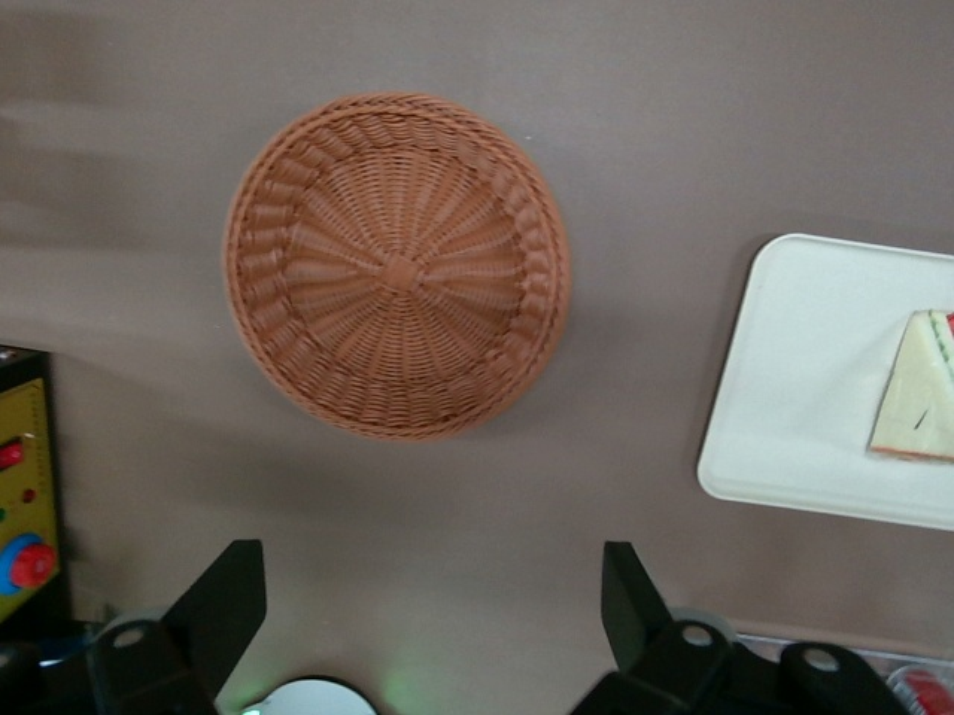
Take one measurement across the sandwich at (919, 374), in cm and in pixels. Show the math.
True size ≈ 14.5 cm
Opposite edges: (910, 454), (927, 309)
Apparent size = sqrt((927 - 910)^2 + (454 - 309)^2) = 146 px
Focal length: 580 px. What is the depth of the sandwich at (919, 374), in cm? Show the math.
Depth = focal length * true size / apparent size = 580 * 14.5 / 146 = 57.6 cm
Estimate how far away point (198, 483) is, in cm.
61.3
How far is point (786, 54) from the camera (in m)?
0.472
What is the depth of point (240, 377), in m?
0.576
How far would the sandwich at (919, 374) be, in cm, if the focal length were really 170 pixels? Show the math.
Depth = focal length * true size / apparent size = 170 * 14.5 / 146 = 16.9 cm
